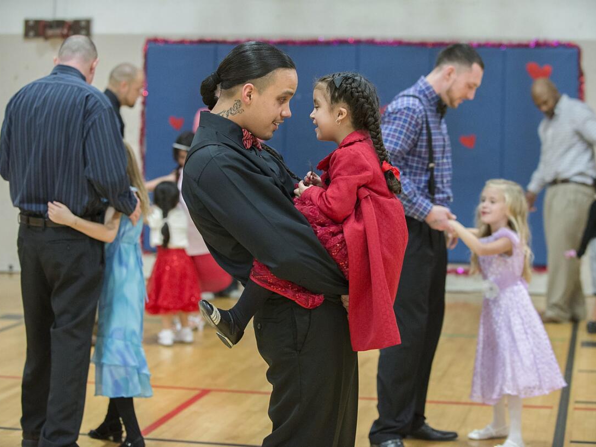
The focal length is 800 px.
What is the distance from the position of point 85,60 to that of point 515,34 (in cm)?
614

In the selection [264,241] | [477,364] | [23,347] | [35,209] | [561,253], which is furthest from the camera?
[561,253]

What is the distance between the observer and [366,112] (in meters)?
2.35

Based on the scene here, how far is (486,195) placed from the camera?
4.02 metres

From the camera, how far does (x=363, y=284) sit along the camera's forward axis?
2.13 m

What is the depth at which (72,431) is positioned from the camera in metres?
3.25

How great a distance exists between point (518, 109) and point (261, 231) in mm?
6918

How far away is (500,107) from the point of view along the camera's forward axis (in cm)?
841

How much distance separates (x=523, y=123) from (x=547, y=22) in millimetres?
1133

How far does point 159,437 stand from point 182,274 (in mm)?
2362

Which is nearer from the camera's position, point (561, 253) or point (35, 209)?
point (35, 209)

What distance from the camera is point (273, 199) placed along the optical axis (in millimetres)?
2086

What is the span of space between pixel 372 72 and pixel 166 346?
409 cm

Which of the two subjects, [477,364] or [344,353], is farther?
[477,364]

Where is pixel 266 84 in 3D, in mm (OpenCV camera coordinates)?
(-87, -380, 2176)

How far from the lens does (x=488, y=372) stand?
3829 millimetres

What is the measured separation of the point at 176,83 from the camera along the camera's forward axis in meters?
8.90

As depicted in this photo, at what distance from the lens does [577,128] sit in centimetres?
716

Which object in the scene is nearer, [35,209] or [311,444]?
[311,444]

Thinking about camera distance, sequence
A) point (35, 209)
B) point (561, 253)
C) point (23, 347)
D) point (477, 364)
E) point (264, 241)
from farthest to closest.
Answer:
point (561, 253) > point (23, 347) > point (477, 364) > point (35, 209) > point (264, 241)

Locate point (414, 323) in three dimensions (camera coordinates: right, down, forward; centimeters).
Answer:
(53, 46, 362)

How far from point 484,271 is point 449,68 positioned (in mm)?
1047

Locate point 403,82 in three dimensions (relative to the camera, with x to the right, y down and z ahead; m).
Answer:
(1.14, -1.51, 8.57)
